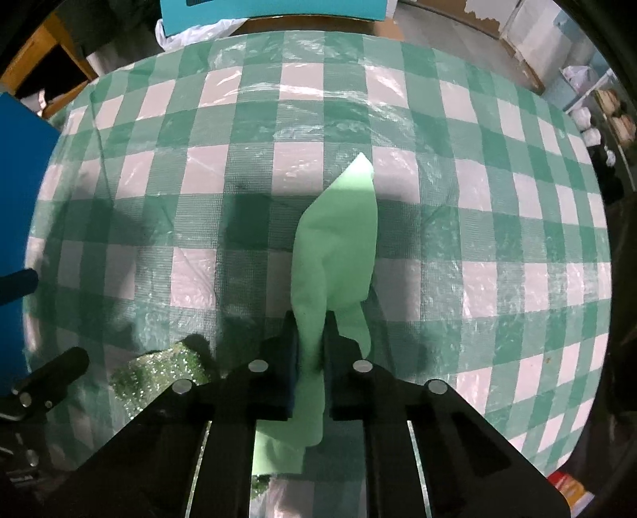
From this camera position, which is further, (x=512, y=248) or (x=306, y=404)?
(x=512, y=248)

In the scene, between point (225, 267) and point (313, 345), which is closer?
point (313, 345)

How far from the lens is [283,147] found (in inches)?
5.43

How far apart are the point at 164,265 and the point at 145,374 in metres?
0.068

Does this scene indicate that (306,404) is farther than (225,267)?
No

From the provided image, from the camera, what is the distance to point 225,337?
0.125 meters

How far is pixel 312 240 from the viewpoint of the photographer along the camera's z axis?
12.1 cm

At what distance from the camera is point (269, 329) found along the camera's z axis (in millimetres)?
127

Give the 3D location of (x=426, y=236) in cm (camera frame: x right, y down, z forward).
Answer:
(6.9, -1.2, 13.2)

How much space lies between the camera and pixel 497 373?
0.116m

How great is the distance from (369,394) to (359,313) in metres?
0.064

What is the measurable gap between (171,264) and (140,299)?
1.29 inches

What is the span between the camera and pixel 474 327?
123 millimetres

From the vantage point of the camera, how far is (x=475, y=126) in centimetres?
13.4

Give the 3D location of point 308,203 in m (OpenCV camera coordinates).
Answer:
(0.000, -0.030, 0.134)

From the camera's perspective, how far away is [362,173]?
0.132 meters

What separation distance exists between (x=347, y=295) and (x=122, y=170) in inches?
7.04
